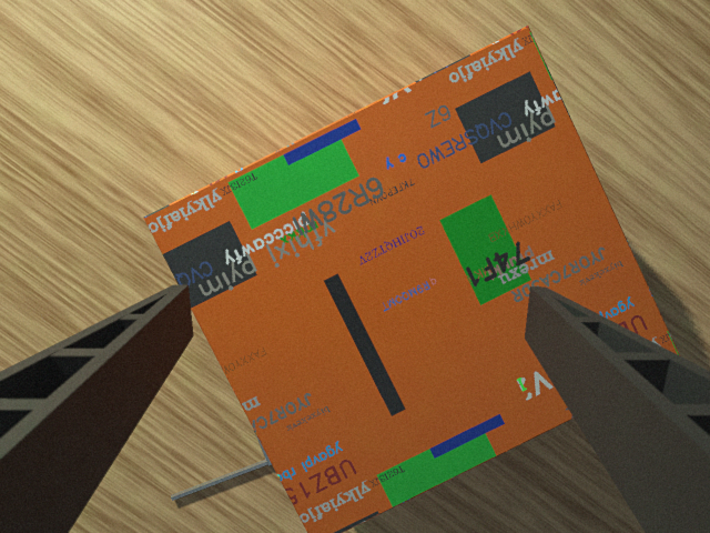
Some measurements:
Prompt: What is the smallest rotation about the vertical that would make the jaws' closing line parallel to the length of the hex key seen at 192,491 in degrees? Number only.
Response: 21

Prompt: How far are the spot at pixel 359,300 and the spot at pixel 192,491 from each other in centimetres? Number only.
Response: 16.5

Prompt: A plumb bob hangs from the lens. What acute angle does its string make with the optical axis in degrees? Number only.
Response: 3

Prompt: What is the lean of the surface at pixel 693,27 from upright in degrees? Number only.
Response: 90

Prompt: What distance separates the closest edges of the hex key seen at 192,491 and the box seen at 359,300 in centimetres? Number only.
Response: 2.0

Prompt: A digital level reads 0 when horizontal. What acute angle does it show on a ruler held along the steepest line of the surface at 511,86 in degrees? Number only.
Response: 0

